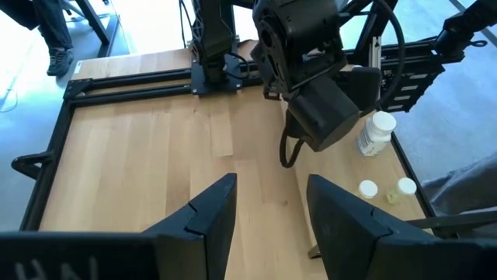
Q1. Suppose the robot wants the white cap at 406,185 to leave its view as fast as possible. Should it rotate the camera left or right?
A) right
B) left
A1. B

Q2. Which sideways error, left or right from the camera's view, does the gripper have when the white cap at 406,185 is the reference?
A) left
B) right
A2. A

Q3. If y increases upward from the bottom of the image, is the y of the small white bottle at 375,135 minus the y of the white cap at 406,185 negative or positive?
A) positive
B) negative
A3. A

Q4. Suppose the small white bottle at 375,135 gets flicked horizontally so it leaves the picture as soon as possible. Does it go right or left?
A) left
B) right
A4. B

